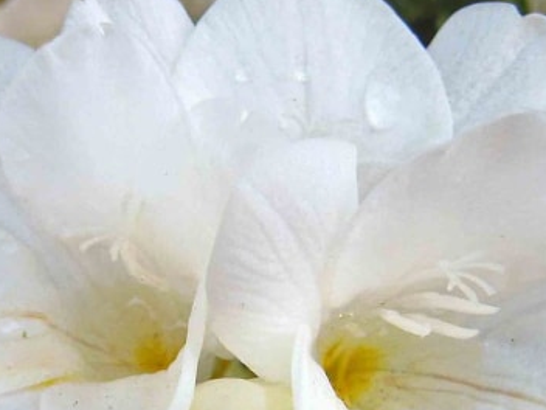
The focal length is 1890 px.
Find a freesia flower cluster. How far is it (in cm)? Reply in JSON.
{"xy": [241, 367], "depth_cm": 21.5}
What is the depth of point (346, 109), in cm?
20.5
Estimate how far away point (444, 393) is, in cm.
21.1
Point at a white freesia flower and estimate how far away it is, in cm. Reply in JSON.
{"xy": [39, 260], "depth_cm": 21.3}
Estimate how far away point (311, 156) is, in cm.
18.8
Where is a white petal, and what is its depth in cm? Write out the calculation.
Pixel: (318, 59)
Endpoints: (207, 13), (449, 118)
Apparent size = √((449 − 207)² + (118 − 13)²) = 264 px
Actual size ≈ 2.9 cm
Distance from the camera = focal length × actual size ÷ apparent size = 1890 × 2.9 ÷ 264 = 20.8 cm
